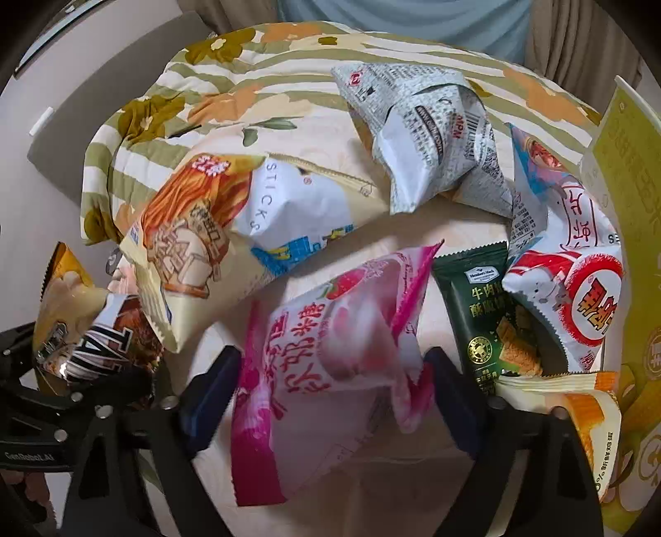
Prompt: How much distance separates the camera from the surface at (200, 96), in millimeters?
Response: It's roughly 581 millimeters from the lens.

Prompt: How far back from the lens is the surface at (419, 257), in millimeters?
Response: Its depth is about 109 millimeters.

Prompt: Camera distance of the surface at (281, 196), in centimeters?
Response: I'd say 10.1 centimeters.

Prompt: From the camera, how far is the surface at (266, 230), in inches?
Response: I'd say 4.1 inches.

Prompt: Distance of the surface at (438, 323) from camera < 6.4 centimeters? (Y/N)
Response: N.

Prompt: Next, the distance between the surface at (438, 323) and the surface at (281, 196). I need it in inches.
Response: 3.9 inches or so.

